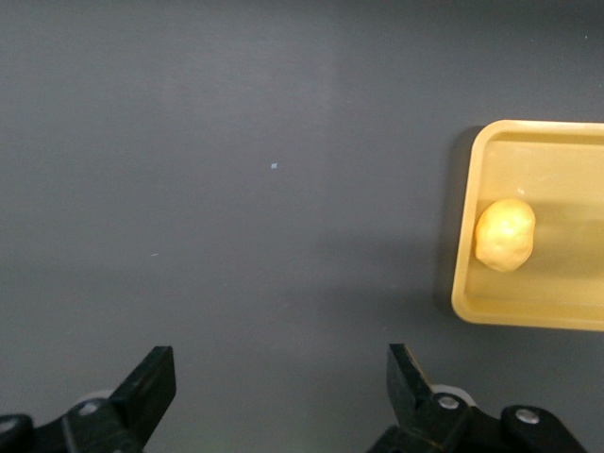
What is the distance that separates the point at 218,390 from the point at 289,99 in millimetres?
445

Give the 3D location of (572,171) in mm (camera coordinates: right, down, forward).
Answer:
(341, -76, 463)

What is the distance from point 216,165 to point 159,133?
0.09 m

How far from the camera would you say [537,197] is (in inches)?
18.59

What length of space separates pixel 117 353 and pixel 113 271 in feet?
0.45

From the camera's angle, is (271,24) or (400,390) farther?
(271,24)

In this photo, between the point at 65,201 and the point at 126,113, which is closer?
the point at 126,113

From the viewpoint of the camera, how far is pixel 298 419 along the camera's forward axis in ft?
1.88

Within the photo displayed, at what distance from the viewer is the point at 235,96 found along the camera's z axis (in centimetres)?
47.2

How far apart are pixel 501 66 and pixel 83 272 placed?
63.6 cm

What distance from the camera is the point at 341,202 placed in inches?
19.41

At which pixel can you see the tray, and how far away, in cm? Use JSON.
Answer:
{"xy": [557, 171], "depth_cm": 46.4}

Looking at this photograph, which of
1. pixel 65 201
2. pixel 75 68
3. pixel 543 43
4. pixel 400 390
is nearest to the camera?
pixel 400 390

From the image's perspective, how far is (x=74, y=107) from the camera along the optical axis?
0.49 metres

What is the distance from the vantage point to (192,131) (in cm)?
48.6

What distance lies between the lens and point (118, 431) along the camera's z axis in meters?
0.09

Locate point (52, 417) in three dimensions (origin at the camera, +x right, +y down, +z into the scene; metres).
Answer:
(-0.419, 0.311, 0.603)

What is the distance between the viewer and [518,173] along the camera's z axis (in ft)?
1.53
